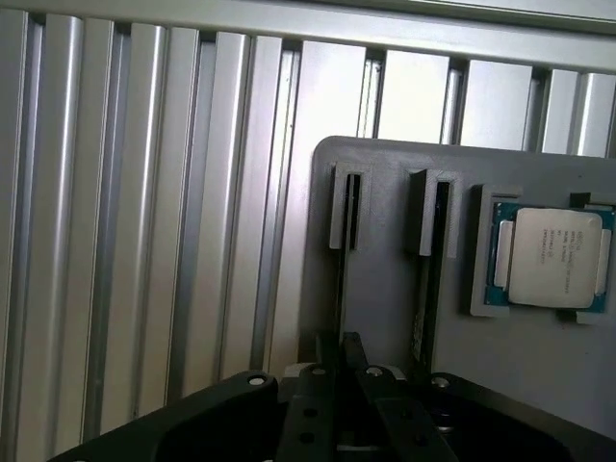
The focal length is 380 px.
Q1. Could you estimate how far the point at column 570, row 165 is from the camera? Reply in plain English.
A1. Its depth is about 171 mm.

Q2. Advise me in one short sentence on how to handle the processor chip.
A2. Hold it gently by its edges and avoid touching the contacts underneath.

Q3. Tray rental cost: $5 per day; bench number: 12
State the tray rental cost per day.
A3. $5 per day

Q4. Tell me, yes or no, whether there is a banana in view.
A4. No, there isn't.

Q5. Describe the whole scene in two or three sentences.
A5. A black gripper reaches in from the bottom edge over a grey fixture with raised slots and a holder containing a computer processor. The fixture rests on a ridged, silver metal surface that fills the left side and top of the view.

